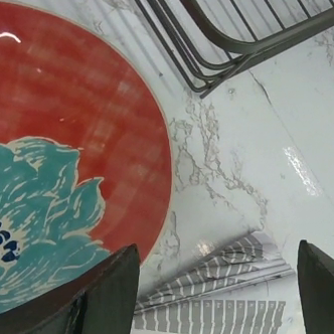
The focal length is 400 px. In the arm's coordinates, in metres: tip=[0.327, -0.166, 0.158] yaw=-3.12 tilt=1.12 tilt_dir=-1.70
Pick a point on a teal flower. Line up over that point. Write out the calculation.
Teal flower: at (14, 143)
Going straight down, the gripper lands at: (159, 271)
Offset right in the image ≈ -0.100 m
Offset up in the image ≈ 0.081 m
Image right, in the arm's axes = (cos(yaw), sin(yaw)) = (cos(-3.12), sin(-3.12)) = (-1.000, -0.022)
Image up, in the arm's axes = (-sin(yaw), cos(yaw)) = (0.022, -1.000)
Move = offset right × image right + offset up × image up = -0.100 × (-1.000, -0.022) + 0.081 × (0.022, -1.000) = (0.102, -0.079) m
New position = tip + move = (0.327, -0.166) + (0.102, -0.079) = (0.429, -0.245) m
Length of the move = √(0.102² + (-0.079)²) = 0.129 m
Already lined up (within 0.02 m)? 0.129 ≥ 0.02, so no
